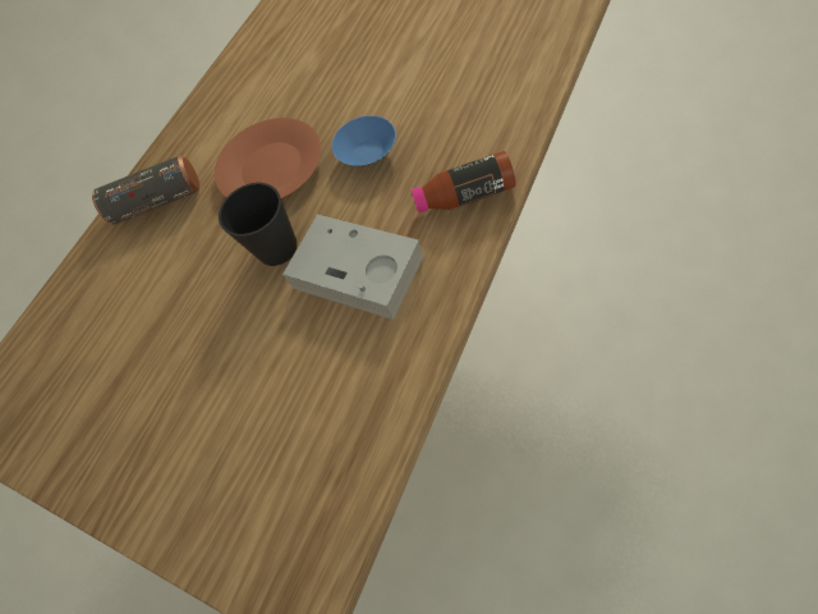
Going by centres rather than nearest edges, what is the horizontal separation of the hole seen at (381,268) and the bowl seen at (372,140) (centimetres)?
21.3 cm

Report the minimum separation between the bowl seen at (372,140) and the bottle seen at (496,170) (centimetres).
7.2 cm

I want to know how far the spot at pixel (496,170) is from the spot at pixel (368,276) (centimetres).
19.7 cm

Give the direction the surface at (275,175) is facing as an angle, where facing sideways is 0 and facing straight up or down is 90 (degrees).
90°

